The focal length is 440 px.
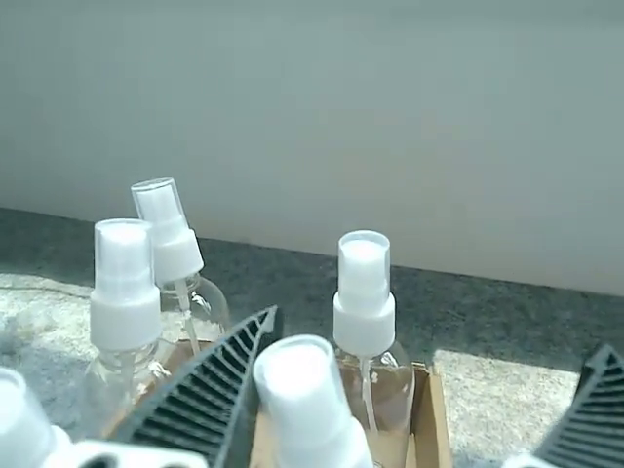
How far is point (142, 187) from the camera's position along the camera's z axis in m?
0.18

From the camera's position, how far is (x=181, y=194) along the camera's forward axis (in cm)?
42.5

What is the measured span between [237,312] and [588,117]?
290mm

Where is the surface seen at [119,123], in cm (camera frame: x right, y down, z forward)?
(-18.7, -10.3, 40.6)

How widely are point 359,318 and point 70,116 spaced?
1.281ft

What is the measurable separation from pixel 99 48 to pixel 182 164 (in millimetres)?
116

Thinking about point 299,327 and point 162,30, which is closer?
point 299,327

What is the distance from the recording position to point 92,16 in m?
0.36

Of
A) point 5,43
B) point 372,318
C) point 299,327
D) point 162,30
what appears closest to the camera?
point 372,318

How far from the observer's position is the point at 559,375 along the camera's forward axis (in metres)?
0.29

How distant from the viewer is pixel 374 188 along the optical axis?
1.222ft

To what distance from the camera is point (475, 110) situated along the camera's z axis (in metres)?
0.33

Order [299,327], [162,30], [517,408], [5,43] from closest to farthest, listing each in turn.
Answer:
[517,408] < [299,327] < [162,30] < [5,43]

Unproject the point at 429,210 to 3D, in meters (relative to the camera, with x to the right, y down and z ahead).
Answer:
(0.089, -0.021, 0.369)

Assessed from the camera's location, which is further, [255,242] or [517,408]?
[255,242]

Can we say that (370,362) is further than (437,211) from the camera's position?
No

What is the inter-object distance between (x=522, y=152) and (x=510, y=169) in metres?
0.01

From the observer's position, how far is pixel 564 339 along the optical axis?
1.040ft

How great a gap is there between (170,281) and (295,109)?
21.6cm

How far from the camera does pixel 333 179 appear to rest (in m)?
0.38

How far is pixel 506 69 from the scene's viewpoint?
30.7 cm

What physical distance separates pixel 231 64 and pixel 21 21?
0.20 m

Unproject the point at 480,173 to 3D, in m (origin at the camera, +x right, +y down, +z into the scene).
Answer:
(0.123, -0.048, 0.345)
